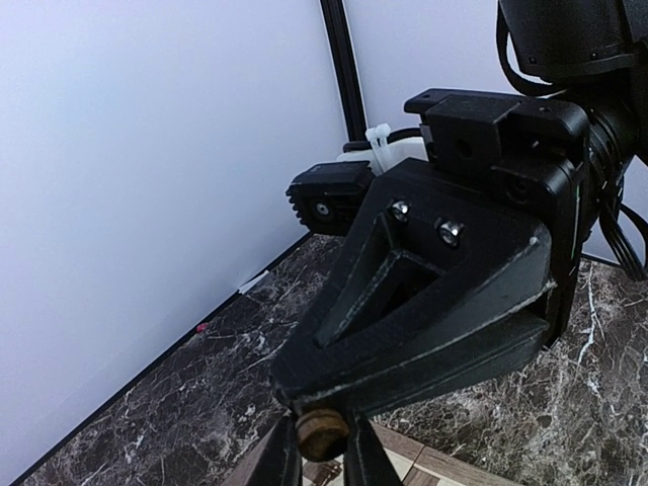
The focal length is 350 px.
From this vantage point, how far off is the spot at pixel column 113, row 408? (Unit: centimeters)

40.1

I need to know which of the spot at pixel column 226, row 323 and the spot at pixel column 401, row 287 is farther from the camera.

spot at pixel column 226, row 323

The spot at pixel column 67, row 69 is how far from the camera? (Unit: centimeters)

29.7

Along the viewing direction, how far away is the spot at pixel column 381, row 48? (Unit: centimeters)

56.7

Depth of the spot at pixel column 66, row 163 from the viewer? (Unit: centimeters)

33.2

